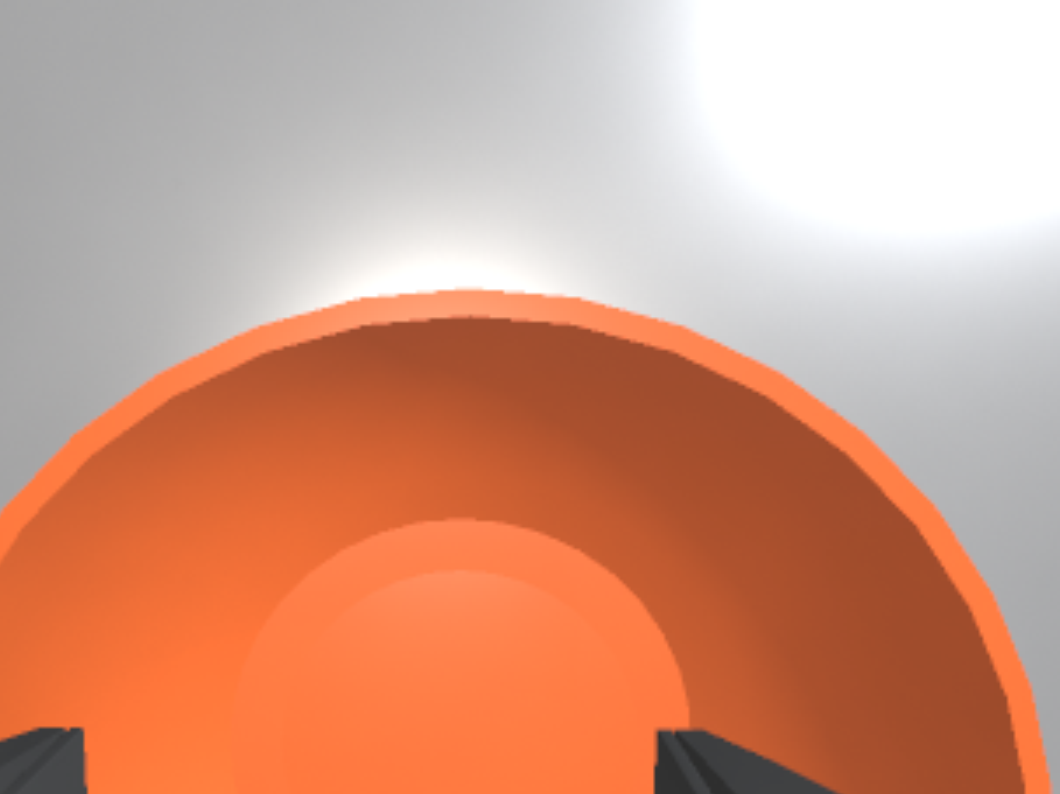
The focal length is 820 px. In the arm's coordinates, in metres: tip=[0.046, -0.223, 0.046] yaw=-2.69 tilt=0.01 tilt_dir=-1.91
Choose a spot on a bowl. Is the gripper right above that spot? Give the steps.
Bowl: at (442, 722)
Where the gripper would land: (382, 701)
Error right in the picture ≈ 0.009 m
Error up in the picture ≈ -0.003 m
Picture right, in the arm's axes = (cos(yaw), sin(yaw)) = (cos(-2.69), sin(-2.69)) = (-0.900, -0.436)
Picture up, in the arm's axes = (-sin(yaw), cos(yaw)) = (0.436, -0.900)
Move = error right × picture right + error up × picture up = 0.009 × (-0.900, -0.436) + (-0.003) × (0.436, -0.900) = (-0.009, -0.001) m
Target = tip + move = (0.046, -0.223) + (-0.009, -0.001) = (0.037, -0.224) m
Distance to move = √((-0.009)² + (-0.001)²) = 0.009 m
Lined up (within 0.02 m)? 0.009 < 0.02, so yes
